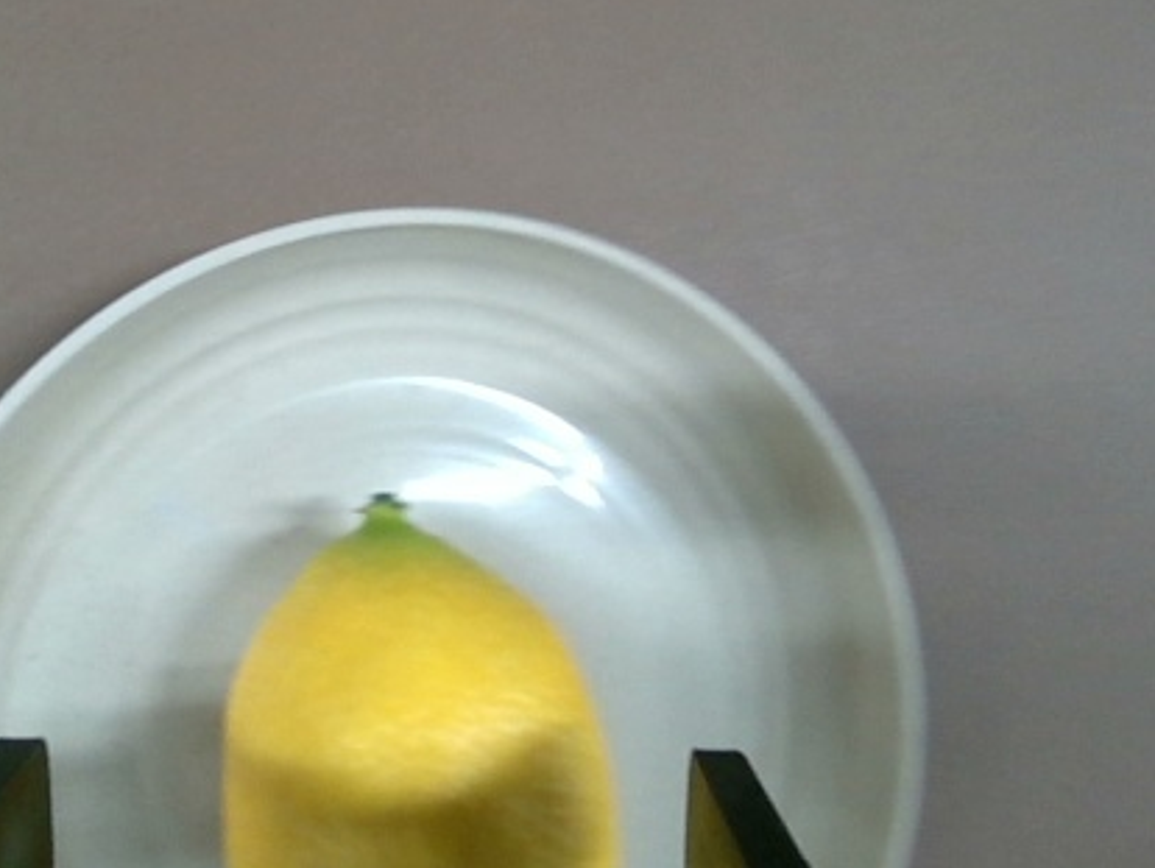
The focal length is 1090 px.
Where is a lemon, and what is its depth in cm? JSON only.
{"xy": [417, 799], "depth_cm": 15.2}
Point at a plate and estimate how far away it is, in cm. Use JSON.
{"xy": [710, 464], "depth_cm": 22.8}
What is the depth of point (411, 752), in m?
0.155
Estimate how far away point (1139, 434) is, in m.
0.273
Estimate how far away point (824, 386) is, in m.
0.248
